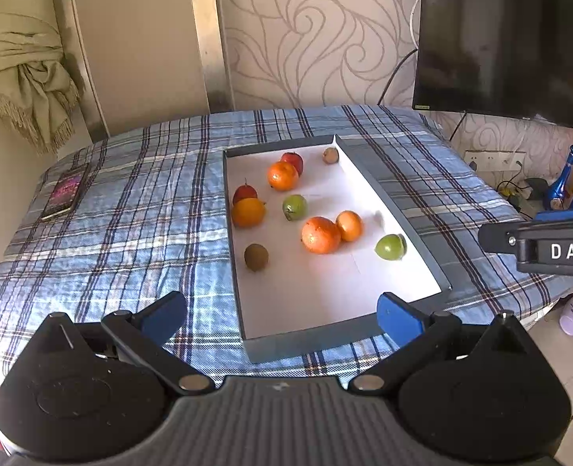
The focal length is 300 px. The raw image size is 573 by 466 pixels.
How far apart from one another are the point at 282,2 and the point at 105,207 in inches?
22.23

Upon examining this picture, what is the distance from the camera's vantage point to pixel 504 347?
6.7 cm

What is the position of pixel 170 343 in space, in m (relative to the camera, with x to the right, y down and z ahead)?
(-0.100, 0.096, 0.230)

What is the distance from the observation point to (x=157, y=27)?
48.0 centimetres

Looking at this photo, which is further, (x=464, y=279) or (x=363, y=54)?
(x=363, y=54)

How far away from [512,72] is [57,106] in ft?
3.912

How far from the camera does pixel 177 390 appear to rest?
0.056 m

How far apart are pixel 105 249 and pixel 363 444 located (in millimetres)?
385

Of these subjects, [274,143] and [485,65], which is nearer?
[274,143]

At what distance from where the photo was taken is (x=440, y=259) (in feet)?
0.937

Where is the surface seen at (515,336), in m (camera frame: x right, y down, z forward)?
(0.069, 0.032, 0.065)

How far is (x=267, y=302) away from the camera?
0.266 meters

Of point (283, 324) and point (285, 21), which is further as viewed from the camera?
point (285, 21)

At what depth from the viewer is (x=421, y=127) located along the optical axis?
1.724 feet

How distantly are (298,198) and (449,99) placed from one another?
0.591 metres

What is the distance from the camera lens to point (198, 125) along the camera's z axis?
538 millimetres

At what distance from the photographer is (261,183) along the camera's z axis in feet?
1.317
